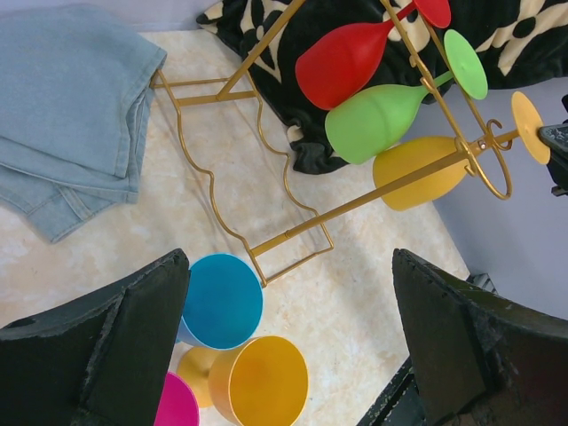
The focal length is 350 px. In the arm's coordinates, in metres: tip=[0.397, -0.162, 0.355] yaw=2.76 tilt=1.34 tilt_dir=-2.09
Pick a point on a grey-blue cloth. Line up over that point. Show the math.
Grey-blue cloth: pixel (77, 70)
Spot straight below the gripper: (149, 330)
Gap right in the image ≈ -0.145 m
Gap up in the image ≈ 0.294 m
Image right, in the arm's axes = (cos(yaw), sin(yaw)) = (cos(2.76), sin(2.76)) = (-0.928, 0.372)
Image up, in the arm's axes = (-sin(yaw), cos(yaw)) = (-0.372, -0.928)
Move = gap right · image right + gap up · image up = -0.145 · (-0.928, 0.372) + 0.294 · (-0.372, -0.928) = (0.025, -0.327) m
Goal = tip + move = (0.397, -0.162) + (0.025, -0.327) = (0.422, -0.489) m
Length of the move = √(0.025² + (-0.327)²) = 0.328 m
Lined up before moving (within 0.02 m)? 0.328 ≥ 0.02, so no
